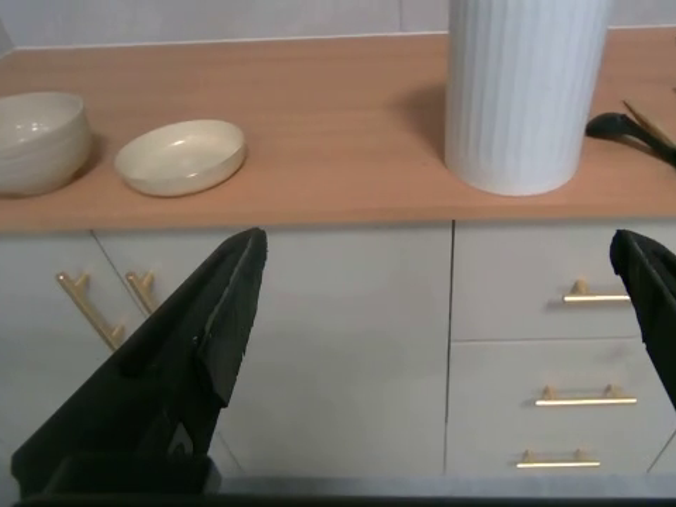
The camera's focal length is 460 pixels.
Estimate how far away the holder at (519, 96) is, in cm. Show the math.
Actual size ≈ 12.2 cm
Endpoints: (447, 93), (592, 99)
Apparent size = √((592 − 447)² + (99 − 93)²) = 145 px
Distance = focal length × actual size / apparent size = 460 × 12.2 / 145 = 38.7 cm
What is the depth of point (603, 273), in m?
0.486
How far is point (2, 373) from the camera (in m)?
0.612
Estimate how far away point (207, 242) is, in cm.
45.5
